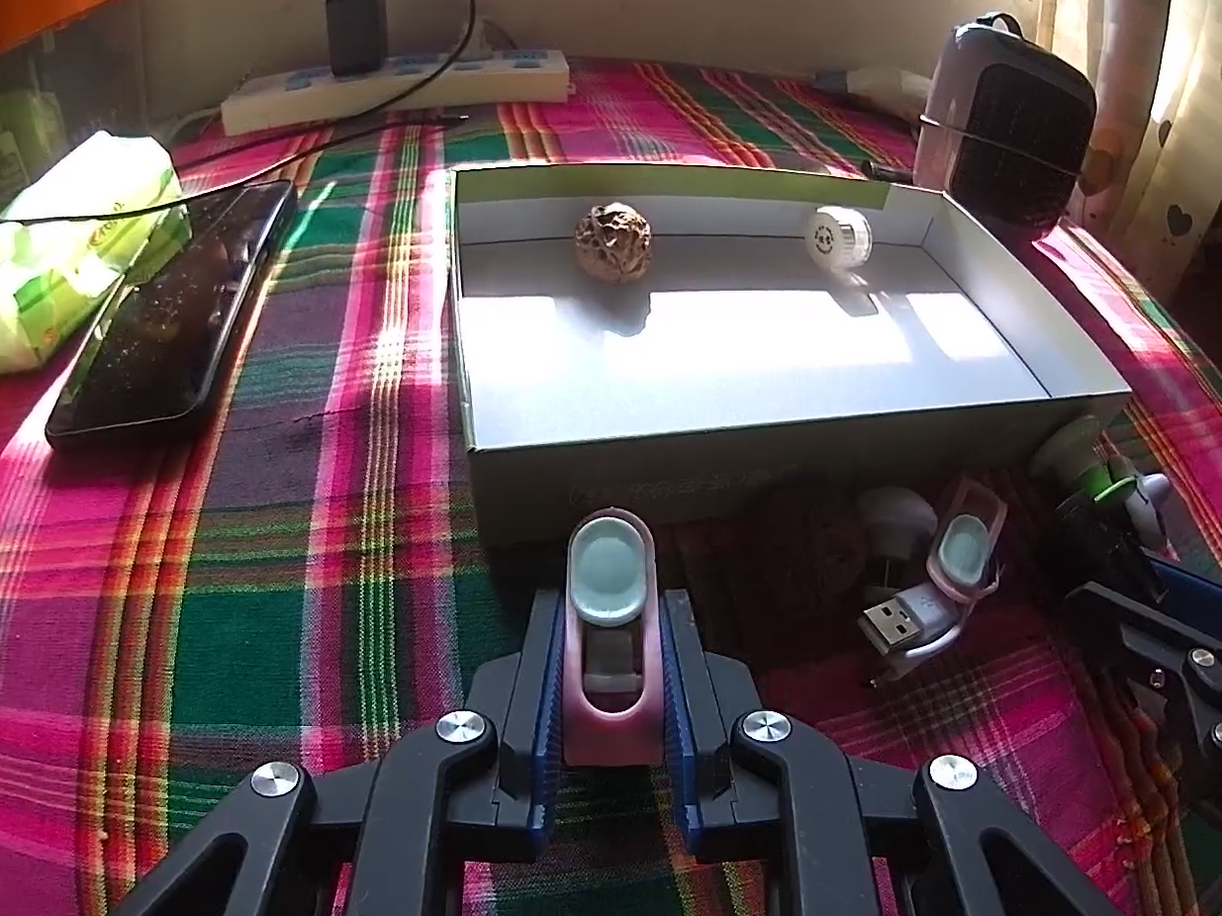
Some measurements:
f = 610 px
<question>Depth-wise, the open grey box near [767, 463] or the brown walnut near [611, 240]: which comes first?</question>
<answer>Looking at the open grey box near [767, 463] and the brown walnut near [611, 240], the camera sits closer to the open grey box.</answer>
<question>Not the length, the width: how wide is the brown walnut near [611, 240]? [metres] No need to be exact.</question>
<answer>The brown walnut near [611, 240] has a width of 0.03 m.</answer>
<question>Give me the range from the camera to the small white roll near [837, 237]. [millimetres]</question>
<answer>The small white roll near [837, 237] appears at a camera distance of 234 mm.</answer>
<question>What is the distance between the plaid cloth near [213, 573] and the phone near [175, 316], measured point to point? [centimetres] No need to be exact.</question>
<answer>The phone near [175, 316] lies at a distance from the plaid cloth near [213, 573] of about 11 cm.</answer>
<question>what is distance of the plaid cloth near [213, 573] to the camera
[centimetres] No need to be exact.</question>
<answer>The z-distance from the camera to the plaid cloth near [213, 573] is 14 cm.</answer>
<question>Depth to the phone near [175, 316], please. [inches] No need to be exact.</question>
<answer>From the lens, the phone near [175, 316] is about 7 in away.</answer>
